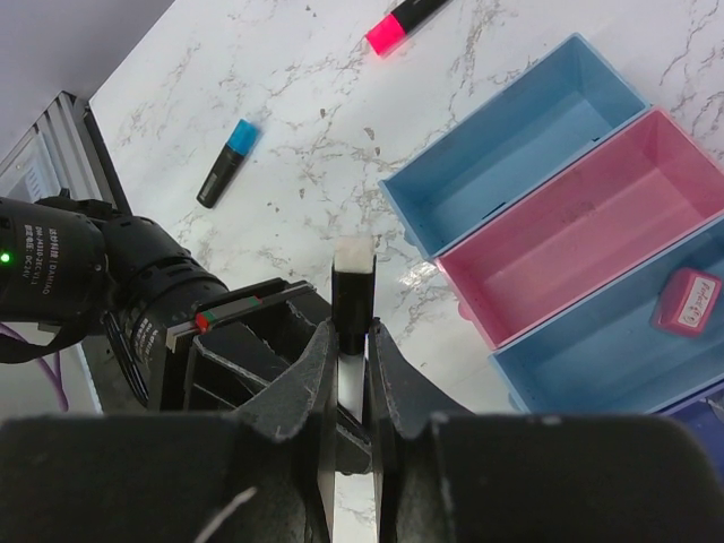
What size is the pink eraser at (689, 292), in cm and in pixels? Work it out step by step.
Physical size ≈ 4.0 cm
Opposite edges: (675, 332), (698, 271)
Apparent size = √((698 − 675)² + (332 − 271)²) = 65 px
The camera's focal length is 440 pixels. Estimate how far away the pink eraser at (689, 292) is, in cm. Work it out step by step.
Distance = focal length × physical size / apparent size = 440 × 4.0 / 65 = 27.1 cm
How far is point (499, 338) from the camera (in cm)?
31.2
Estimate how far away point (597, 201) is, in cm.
33.6
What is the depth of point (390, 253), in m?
0.408
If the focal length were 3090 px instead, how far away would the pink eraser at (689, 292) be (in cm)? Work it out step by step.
Distance = focal length × physical size / apparent size = 3090 × 4.0 / 65 = 190.2 cm
